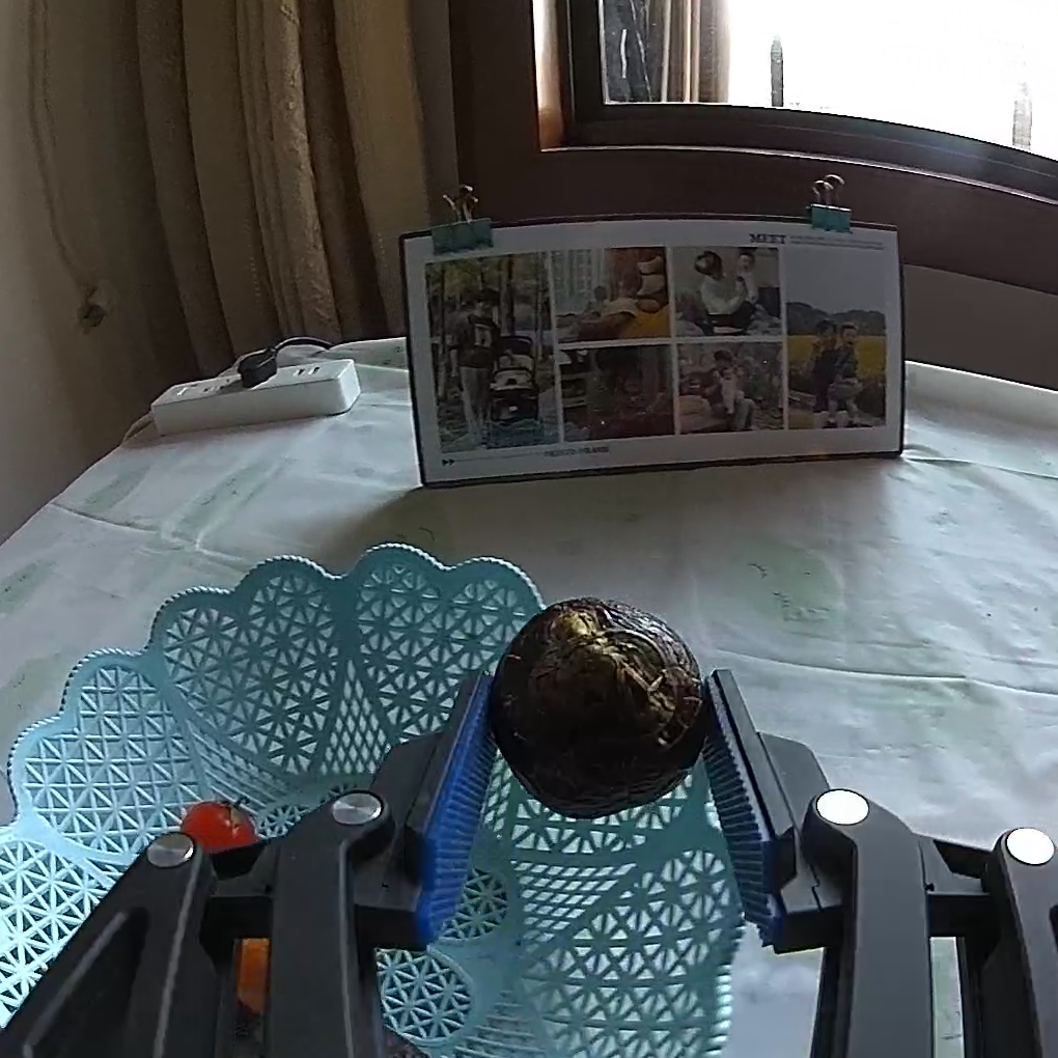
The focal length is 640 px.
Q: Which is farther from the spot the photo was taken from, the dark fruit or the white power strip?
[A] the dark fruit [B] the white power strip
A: B
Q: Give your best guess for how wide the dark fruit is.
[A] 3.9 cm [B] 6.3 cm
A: A
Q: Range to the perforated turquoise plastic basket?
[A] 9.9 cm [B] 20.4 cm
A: B
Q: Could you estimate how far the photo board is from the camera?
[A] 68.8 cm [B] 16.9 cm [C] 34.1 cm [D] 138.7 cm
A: C
